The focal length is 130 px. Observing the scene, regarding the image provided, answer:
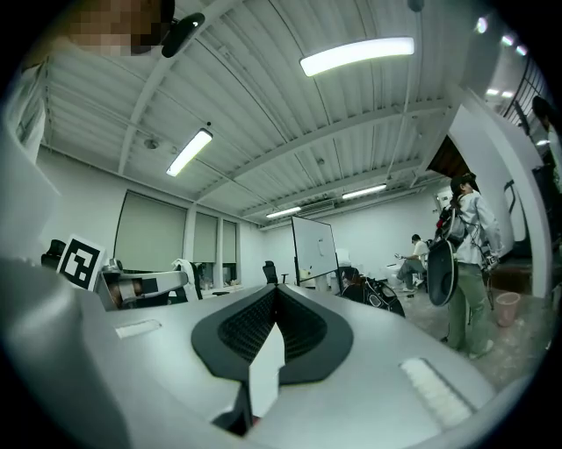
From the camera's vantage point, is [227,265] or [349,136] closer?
[349,136]

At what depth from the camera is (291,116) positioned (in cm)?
149.7

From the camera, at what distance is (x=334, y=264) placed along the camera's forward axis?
2205 millimetres

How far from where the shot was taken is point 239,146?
6.250ft

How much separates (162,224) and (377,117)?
4.492 meters

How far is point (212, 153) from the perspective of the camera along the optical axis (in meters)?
1.960

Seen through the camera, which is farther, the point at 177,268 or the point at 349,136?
the point at 349,136

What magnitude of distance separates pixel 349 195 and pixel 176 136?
3.746 m

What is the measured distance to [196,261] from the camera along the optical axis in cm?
302.1

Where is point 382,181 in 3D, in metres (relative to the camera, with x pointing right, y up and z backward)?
(2.873, 1.086, -3.090)

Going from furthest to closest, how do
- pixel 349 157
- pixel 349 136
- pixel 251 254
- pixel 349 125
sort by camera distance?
pixel 251 254
pixel 349 157
pixel 349 136
pixel 349 125

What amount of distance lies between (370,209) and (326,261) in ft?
10.062

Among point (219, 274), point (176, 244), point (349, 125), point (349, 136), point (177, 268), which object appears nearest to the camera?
point (177, 268)

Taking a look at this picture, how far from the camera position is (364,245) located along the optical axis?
372.4cm

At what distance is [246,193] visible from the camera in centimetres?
336.6

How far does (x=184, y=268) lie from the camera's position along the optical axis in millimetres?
1294

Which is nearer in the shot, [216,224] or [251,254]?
[216,224]

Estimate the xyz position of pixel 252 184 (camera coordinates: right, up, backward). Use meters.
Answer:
(-0.652, 0.846, -3.003)

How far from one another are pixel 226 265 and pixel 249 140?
143.42 inches

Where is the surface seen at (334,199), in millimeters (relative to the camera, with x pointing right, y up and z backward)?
(1606, 627, -3741)

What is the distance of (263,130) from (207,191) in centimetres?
194.9

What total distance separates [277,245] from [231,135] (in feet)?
12.995

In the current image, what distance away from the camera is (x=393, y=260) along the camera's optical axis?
3214 mm
